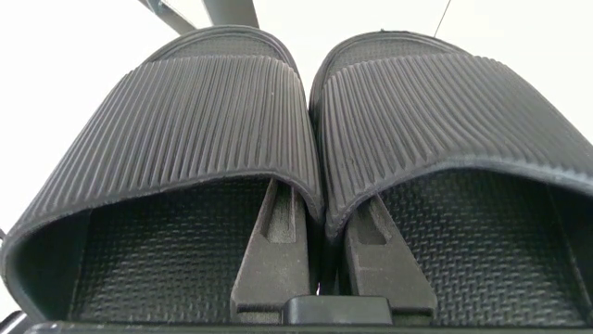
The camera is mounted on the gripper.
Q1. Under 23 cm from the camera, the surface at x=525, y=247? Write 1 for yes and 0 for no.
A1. 1

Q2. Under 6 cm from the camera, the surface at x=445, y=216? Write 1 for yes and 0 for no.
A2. 0

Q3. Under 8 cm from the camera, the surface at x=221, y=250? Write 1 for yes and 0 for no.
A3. 0

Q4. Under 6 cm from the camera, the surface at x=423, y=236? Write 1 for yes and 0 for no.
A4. 0

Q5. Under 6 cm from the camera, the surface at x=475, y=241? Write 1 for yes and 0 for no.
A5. 0

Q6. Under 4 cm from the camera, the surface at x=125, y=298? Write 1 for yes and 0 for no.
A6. 0

